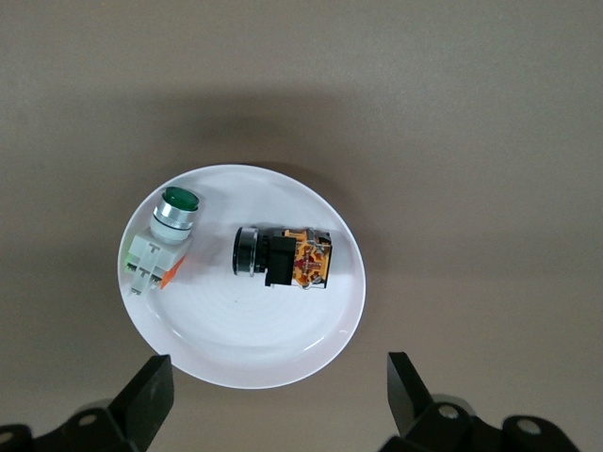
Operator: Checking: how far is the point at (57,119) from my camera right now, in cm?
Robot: 25.5 cm
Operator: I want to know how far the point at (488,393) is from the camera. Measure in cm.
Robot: 30.9 cm
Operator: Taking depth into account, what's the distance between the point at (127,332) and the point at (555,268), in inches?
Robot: 13.7 in
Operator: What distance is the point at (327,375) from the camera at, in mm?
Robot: 313 mm
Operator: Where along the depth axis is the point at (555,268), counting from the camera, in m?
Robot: 0.271 m
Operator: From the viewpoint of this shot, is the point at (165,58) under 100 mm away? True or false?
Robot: false
